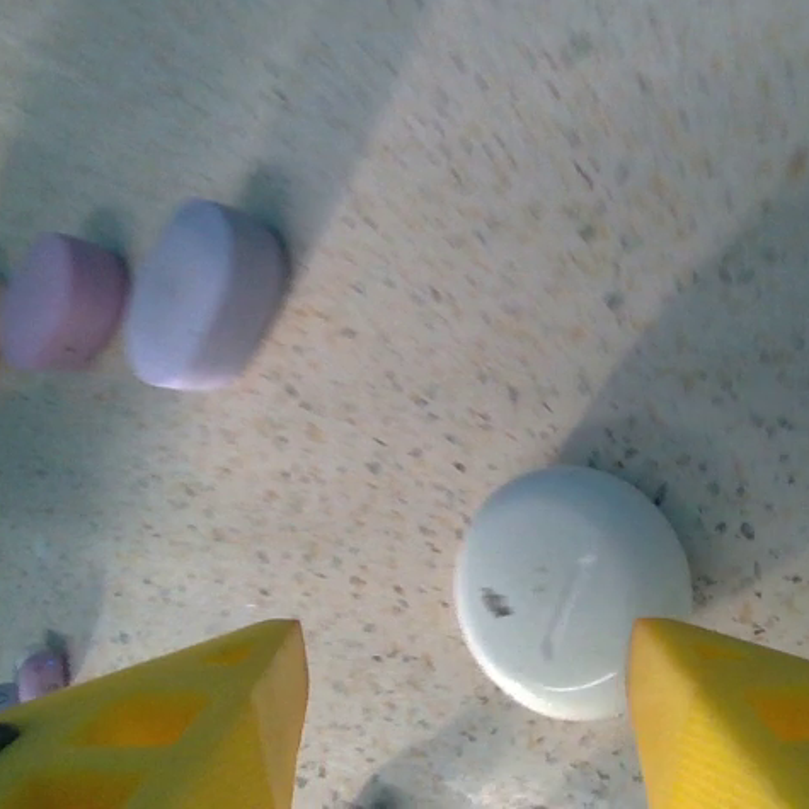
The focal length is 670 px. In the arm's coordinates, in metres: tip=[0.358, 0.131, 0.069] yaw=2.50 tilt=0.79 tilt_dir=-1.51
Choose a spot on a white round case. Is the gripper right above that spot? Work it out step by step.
White round case: at (574, 588)
Going straight down, the gripper lands at: (577, 610)
Gap right in the picture: about 0.000 m
Gap up in the picture: about 0.004 m
Picture right, in the arm's axes = (cos(yaw), sin(yaw)) = (cos(2.50), sin(2.50)) = (-0.801, 0.598)
Picture up, in the arm's axes = (-sin(yaw), cos(yaw)) = (-0.598, -0.801)
Move = gap right * picture right + gap up * picture up = 0.000 * (-0.801, 0.598) + 0.004 * (-0.598, -0.801) = (-0.002, -0.003) m
New position = tip + move = (0.358, 0.131) + (-0.002, -0.003) = (0.356, 0.128) m
Distance to move = sqrt((-0.002)^2 + (-0.003)^2) = 0.004 m
Lined up (within 0.02 m)? 0.004 < 0.02, so yes
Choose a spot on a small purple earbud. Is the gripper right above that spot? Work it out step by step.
Small purple earbud: at (38, 673)
Going straight down, the gripper lands at: (577, 610)
Gap right in the picture: about -0.233 m
Gap up in the picture: about -0.048 m
Picture right, in the arm's axes = (cos(yaw), sin(yaw)) = (cos(2.50), sin(2.50)) = (-0.801, 0.598)
Picture up, in the arm's axes = (-sin(yaw), cos(yaw)) = (-0.598, -0.801)
Move = gap right * picture right + gap up * picture up = -0.233 * (-0.801, 0.598) + (-0.048) * (-0.598, -0.801) = (0.215, -0.101) m
New position = tip + move = (0.358, 0.131) + (0.215, -0.101) = (0.573, 0.030) m
Distance to move = sqrt(0.215^2 + (-0.101)^2) = 0.238 m
Lined up (within 0.02 m)? 0.238 >= 0.02, so no
